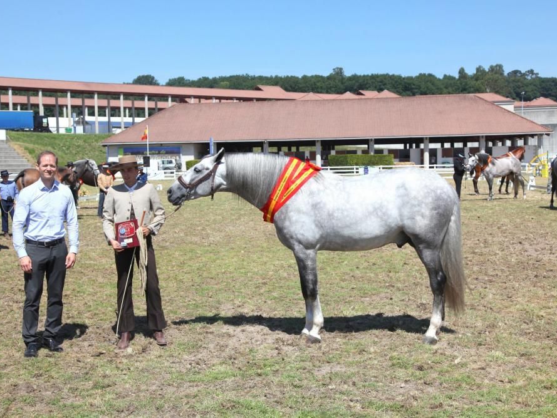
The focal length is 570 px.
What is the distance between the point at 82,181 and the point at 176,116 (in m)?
35.7

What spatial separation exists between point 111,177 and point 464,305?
46.2ft

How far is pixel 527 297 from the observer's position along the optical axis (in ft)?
27.6

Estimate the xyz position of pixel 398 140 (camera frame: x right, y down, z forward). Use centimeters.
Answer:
(1091, -620, 5206)

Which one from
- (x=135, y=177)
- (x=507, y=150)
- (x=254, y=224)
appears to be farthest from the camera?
(x=507, y=150)

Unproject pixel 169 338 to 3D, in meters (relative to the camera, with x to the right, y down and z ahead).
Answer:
(-1.32, 1.56, 6.87)

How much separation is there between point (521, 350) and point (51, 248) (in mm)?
5243

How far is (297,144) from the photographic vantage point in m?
52.9

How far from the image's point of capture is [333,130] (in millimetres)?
50634

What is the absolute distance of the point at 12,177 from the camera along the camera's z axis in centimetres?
3302

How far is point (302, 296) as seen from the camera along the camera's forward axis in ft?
29.3

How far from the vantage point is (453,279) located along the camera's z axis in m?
6.82

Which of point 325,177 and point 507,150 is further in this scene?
point 507,150

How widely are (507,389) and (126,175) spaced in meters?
4.49

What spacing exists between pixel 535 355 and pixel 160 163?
46.9m

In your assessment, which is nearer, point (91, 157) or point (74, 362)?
point (74, 362)

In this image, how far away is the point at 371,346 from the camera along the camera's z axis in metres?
6.40

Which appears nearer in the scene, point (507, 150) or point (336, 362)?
point (336, 362)

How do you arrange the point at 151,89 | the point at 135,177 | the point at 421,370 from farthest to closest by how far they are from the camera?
the point at 151,89, the point at 135,177, the point at 421,370

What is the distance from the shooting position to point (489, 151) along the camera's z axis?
162 ft

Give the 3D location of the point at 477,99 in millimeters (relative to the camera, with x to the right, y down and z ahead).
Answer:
(18460, -10164, 53334)

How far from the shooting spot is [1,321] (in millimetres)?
7710

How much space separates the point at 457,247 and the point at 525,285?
312 cm
